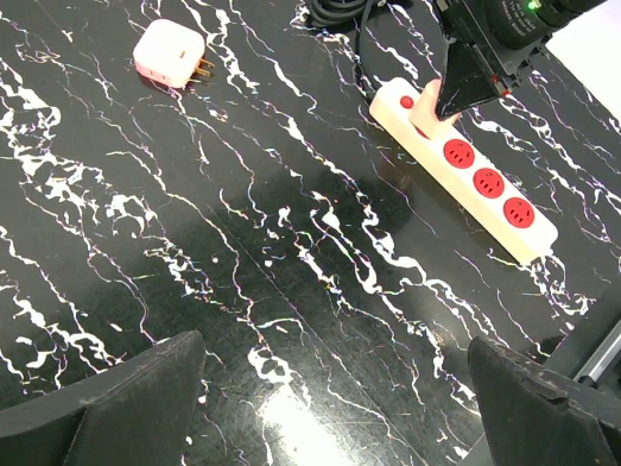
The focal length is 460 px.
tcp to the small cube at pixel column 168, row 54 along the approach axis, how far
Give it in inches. approx. 15.6 inches
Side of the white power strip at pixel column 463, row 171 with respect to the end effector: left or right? right
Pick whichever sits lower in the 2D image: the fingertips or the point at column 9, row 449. the point at column 9, row 449
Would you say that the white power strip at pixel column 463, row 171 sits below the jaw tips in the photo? no
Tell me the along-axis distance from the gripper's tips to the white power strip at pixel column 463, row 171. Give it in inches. approx. 13.1 inches
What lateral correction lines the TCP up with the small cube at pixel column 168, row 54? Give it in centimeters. left 17.7 centimeters
